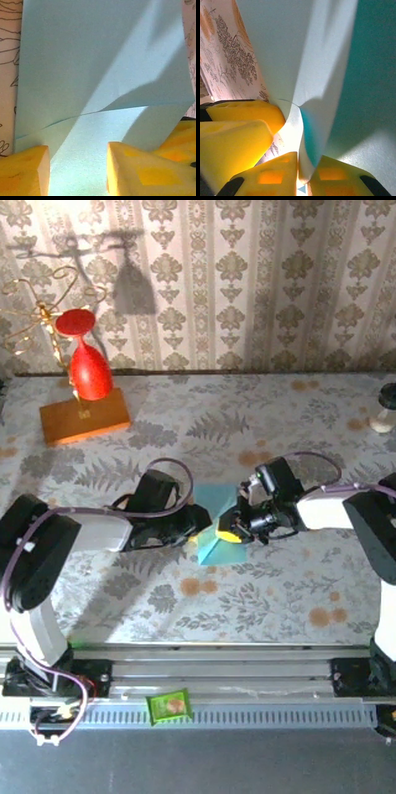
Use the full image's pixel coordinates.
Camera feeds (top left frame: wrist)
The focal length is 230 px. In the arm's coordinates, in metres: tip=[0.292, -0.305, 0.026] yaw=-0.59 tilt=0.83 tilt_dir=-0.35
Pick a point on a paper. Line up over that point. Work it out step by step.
Paper: at (96, 15)
Where the gripper would land: (64, 146)
Error right in the image: about 0.017 m
Error up in the image: about 0.054 m
Image right, in the arm's axes = (cos(yaw), sin(yaw)) = (cos(-0.59), sin(-0.59)) = (0.831, -0.556)
Image up, in the arm's axes = (-sin(yaw), cos(yaw)) = (0.556, 0.831)
Move = error right * image right + error up * image up = 0.017 * (0.831, -0.556) + 0.054 * (0.556, 0.831) = (0.044, 0.035) m
Target = tip + move = (0.292, -0.305) + (0.044, 0.035) = (0.336, -0.270) m
Length of the move = sqrt(0.044^2 + 0.035^2) = 0.056 m
Lined up already (within 0.02 m)? 0.056 >= 0.02, so no
